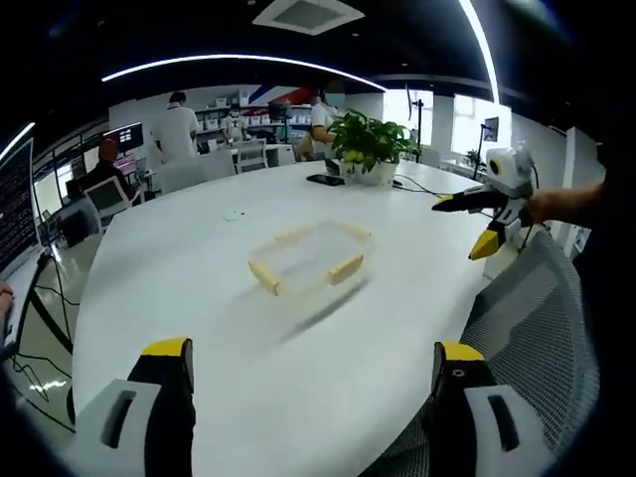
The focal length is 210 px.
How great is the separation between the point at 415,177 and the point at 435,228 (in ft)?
2.392

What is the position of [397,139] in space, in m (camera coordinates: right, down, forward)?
(0.340, -0.431, 0.730)

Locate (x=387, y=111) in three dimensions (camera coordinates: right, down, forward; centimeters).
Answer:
(216.0, -398.0, 506.5)

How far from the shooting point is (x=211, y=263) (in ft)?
1.214

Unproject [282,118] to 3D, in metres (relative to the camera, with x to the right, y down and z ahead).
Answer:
(-0.723, -2.897, 4.143)

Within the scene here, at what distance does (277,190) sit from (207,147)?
5.126 meters

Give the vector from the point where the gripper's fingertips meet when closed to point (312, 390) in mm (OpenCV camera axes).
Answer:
(1, 101, 60)

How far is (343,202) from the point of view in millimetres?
664

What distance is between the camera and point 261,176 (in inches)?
39.88

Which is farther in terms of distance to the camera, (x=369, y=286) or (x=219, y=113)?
(x=219, y=113)

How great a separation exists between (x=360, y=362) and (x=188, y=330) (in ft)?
0.752

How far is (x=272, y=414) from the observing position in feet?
0.513

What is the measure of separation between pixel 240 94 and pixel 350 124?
573.9 centimetres

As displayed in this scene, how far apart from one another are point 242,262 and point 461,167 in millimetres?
3378

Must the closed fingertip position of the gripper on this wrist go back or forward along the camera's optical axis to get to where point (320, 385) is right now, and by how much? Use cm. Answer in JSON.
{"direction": "forward", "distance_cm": 6.5}

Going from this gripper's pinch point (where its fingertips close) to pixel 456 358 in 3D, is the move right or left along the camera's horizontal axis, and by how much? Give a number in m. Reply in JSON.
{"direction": "right", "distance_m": 0.072}

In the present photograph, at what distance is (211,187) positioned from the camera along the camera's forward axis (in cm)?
87.4

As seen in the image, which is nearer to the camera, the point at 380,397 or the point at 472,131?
the point at 380,397

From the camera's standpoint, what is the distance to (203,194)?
0.785 meters

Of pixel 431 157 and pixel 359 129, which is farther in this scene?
pixel 431 157

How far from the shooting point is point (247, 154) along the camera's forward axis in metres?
3.002

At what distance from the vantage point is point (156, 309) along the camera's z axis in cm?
25.9

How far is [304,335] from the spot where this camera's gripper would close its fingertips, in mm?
138

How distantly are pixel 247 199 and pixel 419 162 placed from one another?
2.221 metres

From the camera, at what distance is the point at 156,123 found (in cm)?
163.0

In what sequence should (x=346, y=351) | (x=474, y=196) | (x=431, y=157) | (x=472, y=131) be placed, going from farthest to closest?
(x=472, y=131)
(x=431, y=157)
(x=474, y=196)
(x=346, y=351)

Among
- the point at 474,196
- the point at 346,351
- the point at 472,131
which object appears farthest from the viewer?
the point at 472,131
